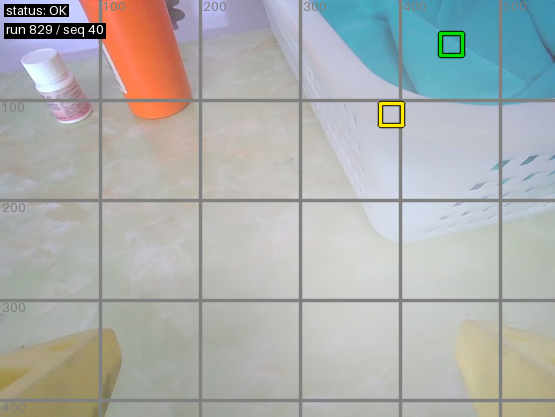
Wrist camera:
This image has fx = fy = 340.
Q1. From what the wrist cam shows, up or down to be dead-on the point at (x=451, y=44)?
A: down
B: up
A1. B

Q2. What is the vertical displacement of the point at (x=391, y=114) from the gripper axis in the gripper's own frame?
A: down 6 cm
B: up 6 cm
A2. B

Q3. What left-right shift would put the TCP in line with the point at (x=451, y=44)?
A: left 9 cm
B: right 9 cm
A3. B

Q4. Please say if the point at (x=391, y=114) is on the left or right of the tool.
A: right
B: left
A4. A

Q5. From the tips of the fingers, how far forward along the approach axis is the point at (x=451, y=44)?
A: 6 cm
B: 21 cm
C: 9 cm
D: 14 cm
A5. D

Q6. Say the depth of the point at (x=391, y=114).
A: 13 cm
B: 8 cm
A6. B

